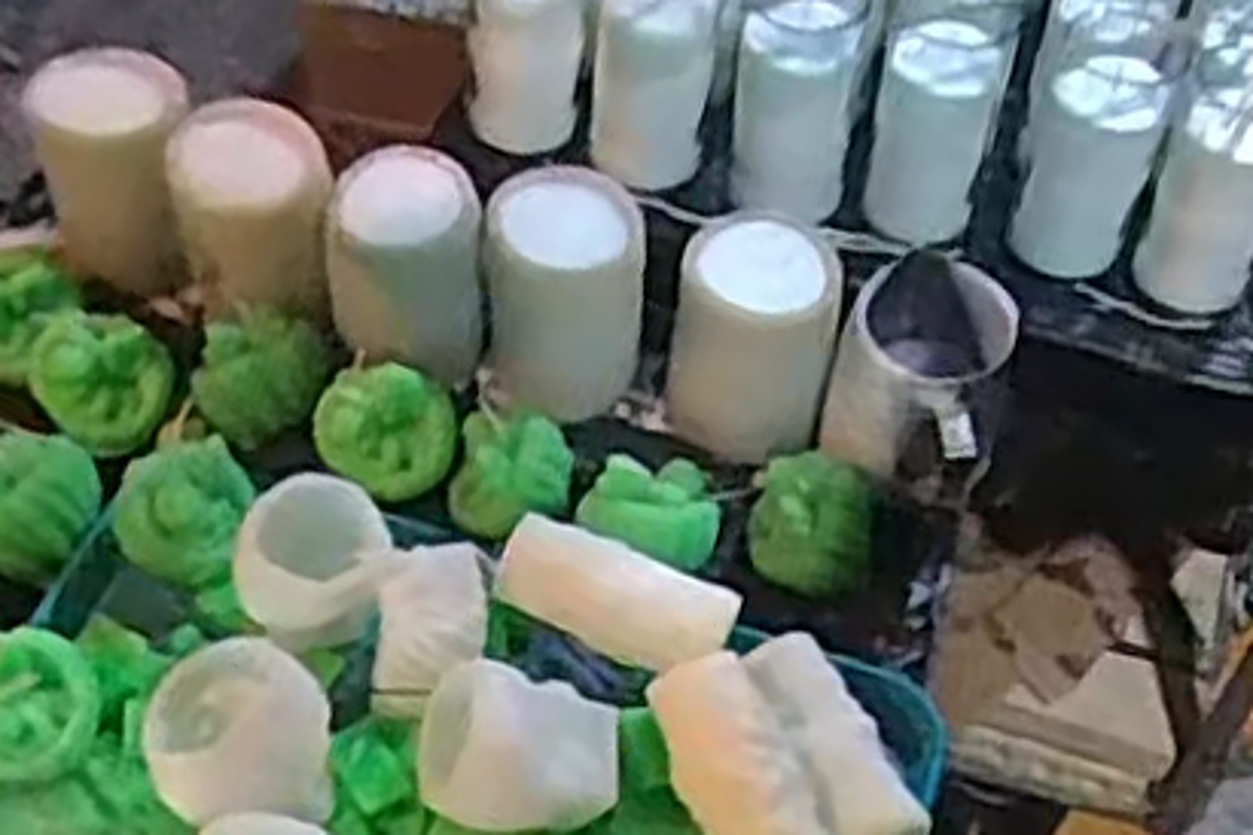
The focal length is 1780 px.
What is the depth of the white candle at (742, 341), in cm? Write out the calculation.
Edges: (771, 217), (737, 465)
True size: about 13.3 cm
Size in the image = sqrt((771 - 737)^2 + (465 - 217)^2) = 250 px
Depth = focal length * true size / size in the image = 1780 * 13.3 / 250 = 94.7 cm
